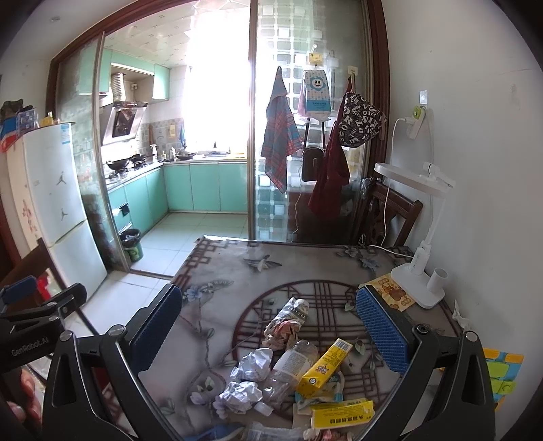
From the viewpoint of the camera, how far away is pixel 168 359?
1.146ft

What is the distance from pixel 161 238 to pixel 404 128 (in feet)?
8.306

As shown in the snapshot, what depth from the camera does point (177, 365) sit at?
34.1 cm

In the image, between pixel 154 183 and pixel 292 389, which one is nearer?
pixel 292 389

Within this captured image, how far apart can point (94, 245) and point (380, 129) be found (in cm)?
232.1

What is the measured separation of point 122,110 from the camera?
182.6 centimetres

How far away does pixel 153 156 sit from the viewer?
258.5 centimetres

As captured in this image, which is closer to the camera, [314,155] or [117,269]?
[314,155]

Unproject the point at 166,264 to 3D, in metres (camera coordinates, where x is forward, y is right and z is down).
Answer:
(1.832, -0.990, 0.411)

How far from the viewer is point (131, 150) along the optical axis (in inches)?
98.61

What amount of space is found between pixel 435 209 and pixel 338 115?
68.1cm

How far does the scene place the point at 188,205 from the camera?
288.4cm

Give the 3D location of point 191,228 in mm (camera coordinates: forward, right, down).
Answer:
(2501, -953, 78)

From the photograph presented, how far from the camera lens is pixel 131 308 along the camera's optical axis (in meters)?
1.288

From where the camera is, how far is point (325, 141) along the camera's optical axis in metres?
1.070

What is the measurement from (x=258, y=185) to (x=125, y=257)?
1476 millimetres

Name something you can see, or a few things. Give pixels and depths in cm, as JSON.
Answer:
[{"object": "crumpled paper ball", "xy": [241, 396], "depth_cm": 25.0}]

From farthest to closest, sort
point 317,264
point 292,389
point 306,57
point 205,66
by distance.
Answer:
point 205,66
point 306,57
point 317,264
point 292,389
